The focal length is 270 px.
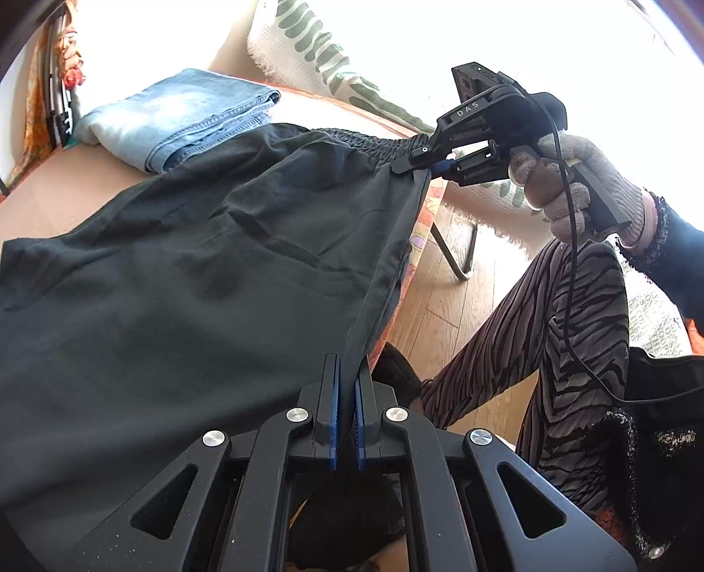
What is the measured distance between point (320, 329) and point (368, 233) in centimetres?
7.8

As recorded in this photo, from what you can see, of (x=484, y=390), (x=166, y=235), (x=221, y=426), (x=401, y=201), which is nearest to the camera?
(x=221, y=426)

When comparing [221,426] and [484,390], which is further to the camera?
[484,390]

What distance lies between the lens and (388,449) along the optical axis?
6.4 cm

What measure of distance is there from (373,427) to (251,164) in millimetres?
221

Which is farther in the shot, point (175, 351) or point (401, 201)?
point (401, 201)

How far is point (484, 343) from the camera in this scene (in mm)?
306

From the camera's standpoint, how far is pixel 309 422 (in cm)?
7.1

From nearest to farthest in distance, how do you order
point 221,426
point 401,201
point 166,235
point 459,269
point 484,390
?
point 221,426 → point 166,235 → point 401,201 → point 484,390 → point 459,269

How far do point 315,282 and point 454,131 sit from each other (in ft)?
0.523

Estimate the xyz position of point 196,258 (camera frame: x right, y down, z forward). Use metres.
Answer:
(-0.102, -0.019, 0.156)

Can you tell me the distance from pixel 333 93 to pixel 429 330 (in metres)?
0.653

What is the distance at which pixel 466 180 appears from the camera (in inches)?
8.89

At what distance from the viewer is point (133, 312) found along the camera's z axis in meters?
0.124

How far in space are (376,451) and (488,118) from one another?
23.2cm

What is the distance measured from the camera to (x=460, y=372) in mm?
344

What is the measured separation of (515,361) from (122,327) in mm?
372

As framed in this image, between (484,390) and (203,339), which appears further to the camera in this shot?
(484,390)

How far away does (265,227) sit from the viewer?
0.589ft

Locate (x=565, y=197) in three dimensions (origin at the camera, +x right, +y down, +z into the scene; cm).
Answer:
(17.1, -7.2, 15.8)

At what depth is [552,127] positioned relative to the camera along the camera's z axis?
14.7 cm

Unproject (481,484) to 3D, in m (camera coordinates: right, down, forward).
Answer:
(0.031, 0.046, 0.045)

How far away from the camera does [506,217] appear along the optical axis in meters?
0.544
